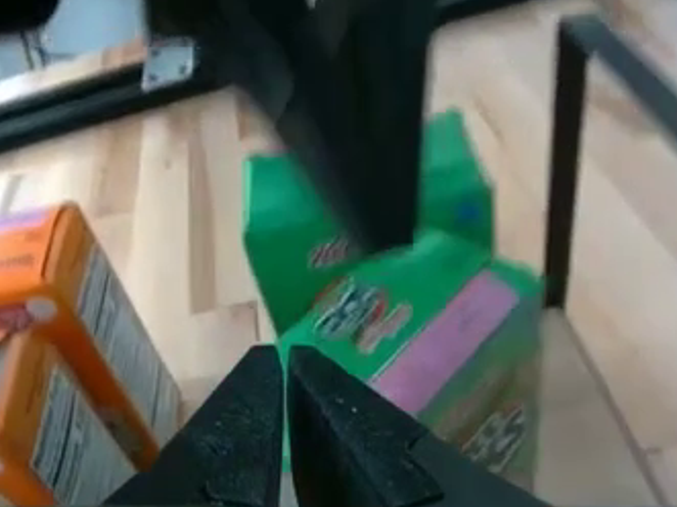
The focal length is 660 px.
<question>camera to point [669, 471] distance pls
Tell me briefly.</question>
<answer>Point [669, 471] sits 0.296 m from the camera.</answer>
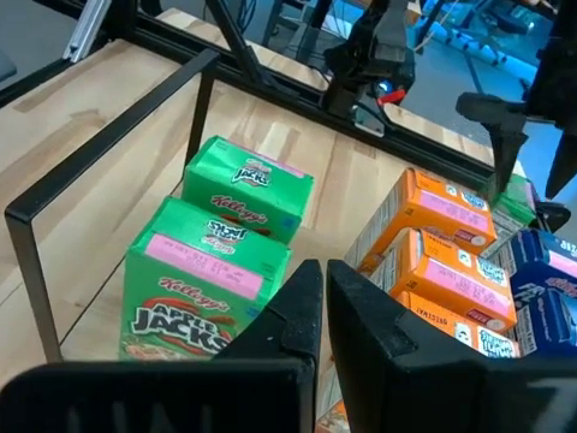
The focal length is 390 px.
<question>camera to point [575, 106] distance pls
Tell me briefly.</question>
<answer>Point [575, 106] sits 0.338 m from the camera.</answer>
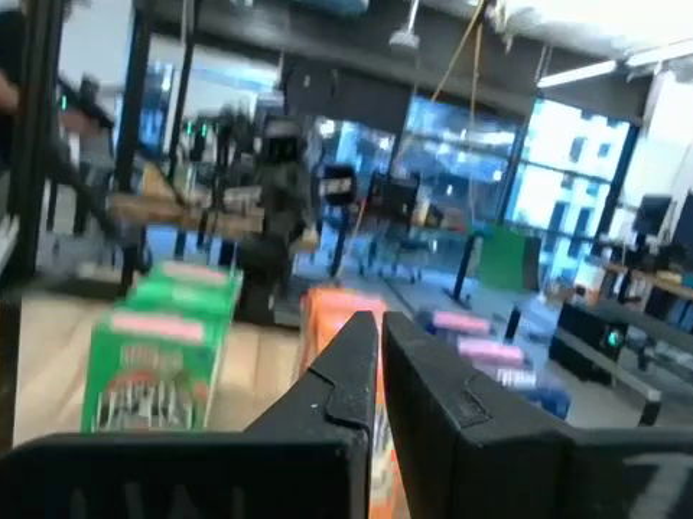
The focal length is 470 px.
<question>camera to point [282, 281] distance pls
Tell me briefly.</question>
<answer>Point [282, 281] sits 0.763 m from the camera.</answer>
